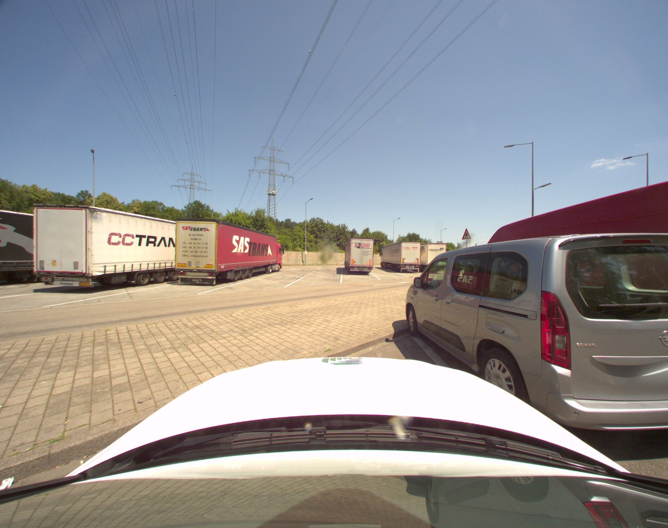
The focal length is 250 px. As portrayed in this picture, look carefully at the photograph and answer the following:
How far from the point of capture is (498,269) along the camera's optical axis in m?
2.98

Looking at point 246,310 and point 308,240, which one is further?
point 308,240

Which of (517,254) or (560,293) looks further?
(517,254)

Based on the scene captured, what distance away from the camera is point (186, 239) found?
15068mm

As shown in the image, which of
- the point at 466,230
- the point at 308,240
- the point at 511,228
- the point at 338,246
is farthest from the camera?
the point at 338,246

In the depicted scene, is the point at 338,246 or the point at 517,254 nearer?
the point at 517,254

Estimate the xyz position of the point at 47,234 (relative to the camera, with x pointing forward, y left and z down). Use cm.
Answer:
(1148, 1339, -128)

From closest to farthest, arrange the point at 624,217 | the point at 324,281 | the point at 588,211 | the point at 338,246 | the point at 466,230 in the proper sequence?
the point at 624,217, the point at 588,211, the point at 466,230, the point at 324,281, the point at 338,246

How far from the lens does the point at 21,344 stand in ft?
13.9

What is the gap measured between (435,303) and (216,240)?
14219mm

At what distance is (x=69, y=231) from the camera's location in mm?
11401

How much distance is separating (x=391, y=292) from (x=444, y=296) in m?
7.89

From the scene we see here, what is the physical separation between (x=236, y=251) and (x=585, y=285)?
1833cm

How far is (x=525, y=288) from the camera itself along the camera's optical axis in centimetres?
222

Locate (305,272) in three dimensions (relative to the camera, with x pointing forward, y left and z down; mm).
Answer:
(28528, 3785, 1147)

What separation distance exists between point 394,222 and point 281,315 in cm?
6564

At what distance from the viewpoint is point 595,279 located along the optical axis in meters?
2.01

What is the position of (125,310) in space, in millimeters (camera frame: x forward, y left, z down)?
(8101, 6924, 1544)

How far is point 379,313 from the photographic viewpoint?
271 inches

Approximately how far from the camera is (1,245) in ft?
43.1

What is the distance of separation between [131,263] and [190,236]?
3201 millimetres

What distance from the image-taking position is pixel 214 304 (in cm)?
919

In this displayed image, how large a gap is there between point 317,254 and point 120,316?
44.6 metres
